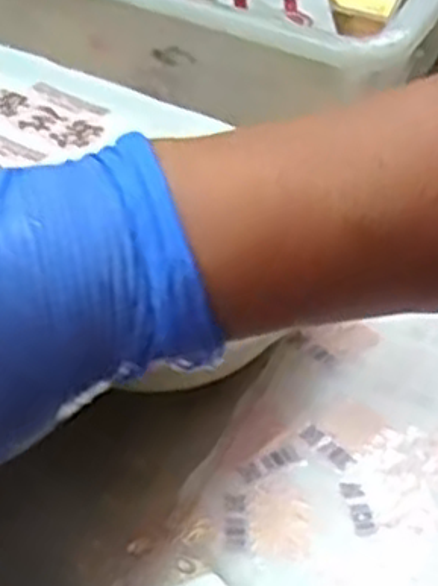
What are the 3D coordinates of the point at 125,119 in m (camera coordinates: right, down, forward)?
(-0.050, -0.091, 0.506)

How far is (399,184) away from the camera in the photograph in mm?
219

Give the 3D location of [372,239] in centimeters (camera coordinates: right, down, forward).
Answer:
(3.5, -1.2, 21.7)

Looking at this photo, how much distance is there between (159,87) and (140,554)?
31.7 centimetres

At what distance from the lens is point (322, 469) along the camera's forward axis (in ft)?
1.639

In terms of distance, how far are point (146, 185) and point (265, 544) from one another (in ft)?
0.979

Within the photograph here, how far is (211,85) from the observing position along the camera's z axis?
62.0cm

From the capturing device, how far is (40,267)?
19.3cm

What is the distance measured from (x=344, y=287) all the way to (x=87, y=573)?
0.940ft

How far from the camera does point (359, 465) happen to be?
498 mm

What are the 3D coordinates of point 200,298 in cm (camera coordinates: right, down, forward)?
(-0.4, 0.1, 20.5)

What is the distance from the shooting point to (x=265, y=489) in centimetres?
49.0

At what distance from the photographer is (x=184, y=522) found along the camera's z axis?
0.478 meters

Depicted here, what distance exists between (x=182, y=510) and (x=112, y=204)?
0.308m

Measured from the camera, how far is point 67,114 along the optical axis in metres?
0.508

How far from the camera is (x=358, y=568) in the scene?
0.455 meters
